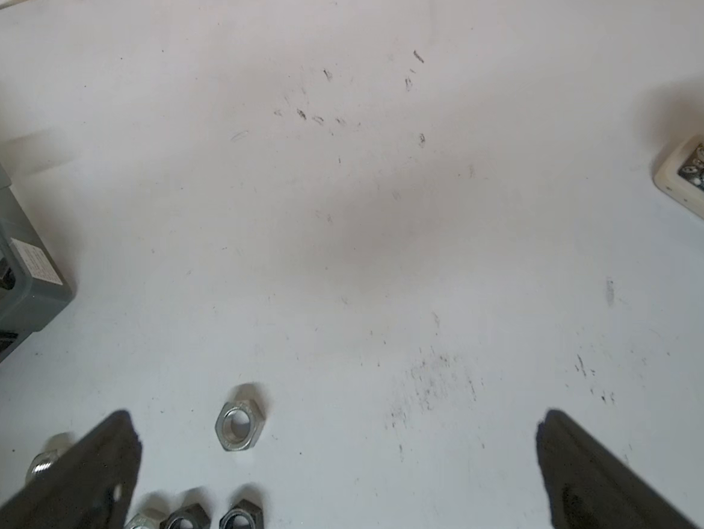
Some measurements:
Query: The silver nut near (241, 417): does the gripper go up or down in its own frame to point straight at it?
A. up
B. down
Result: B. down
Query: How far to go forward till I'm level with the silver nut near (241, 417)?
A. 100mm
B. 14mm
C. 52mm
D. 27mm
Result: A. 100mm
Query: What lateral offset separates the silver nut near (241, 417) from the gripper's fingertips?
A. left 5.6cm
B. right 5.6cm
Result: A. left 5.6cm
